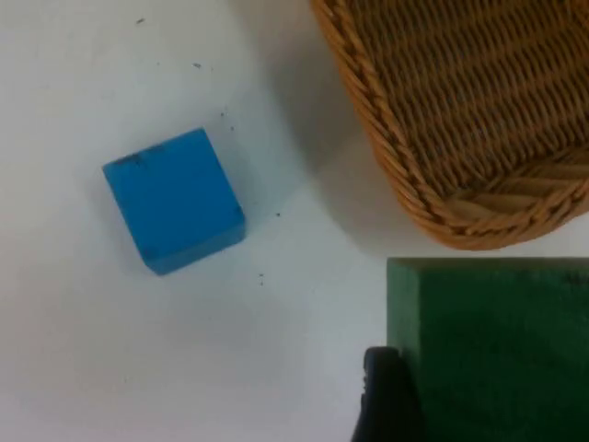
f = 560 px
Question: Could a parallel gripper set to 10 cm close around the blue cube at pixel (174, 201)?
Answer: Yep

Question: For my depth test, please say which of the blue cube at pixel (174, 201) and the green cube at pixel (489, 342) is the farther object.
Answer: blue cube

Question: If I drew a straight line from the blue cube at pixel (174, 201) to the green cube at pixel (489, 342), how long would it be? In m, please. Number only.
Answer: 0.19

